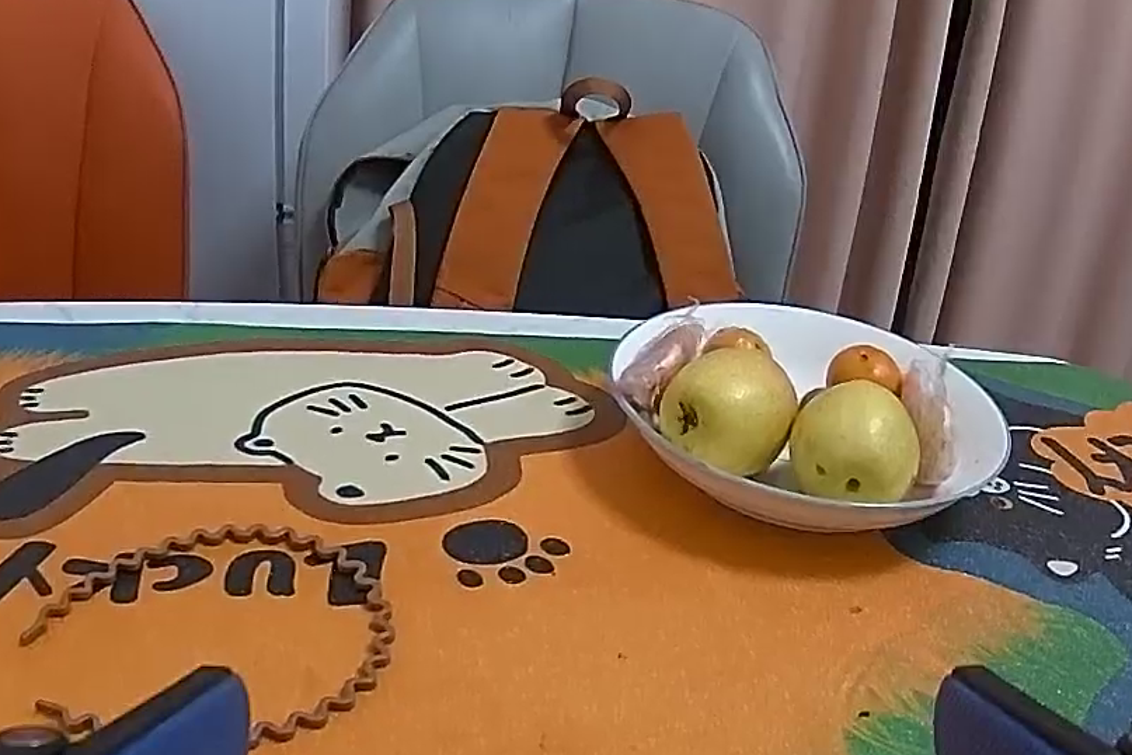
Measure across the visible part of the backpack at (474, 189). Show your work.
True size ≈ 34.8 cm
Edge pixels: (335, 183), (719, 202)
Size in pixels = √((719 − 335)² + (202 − 183)²) = 384 px
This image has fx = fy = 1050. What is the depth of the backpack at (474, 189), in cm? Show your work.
Distance = focal length × true size / size in pixels = 1050 × 34.8 / 384 = 95.2 cm
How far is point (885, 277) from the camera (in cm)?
182.8
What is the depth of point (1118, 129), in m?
1.739
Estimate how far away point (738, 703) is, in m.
0.384
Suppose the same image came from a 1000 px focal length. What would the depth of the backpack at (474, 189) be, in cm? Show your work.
Distance = focal length × true size / size in pixels = 1000 × 34.8 / 384 = 90.6 cm
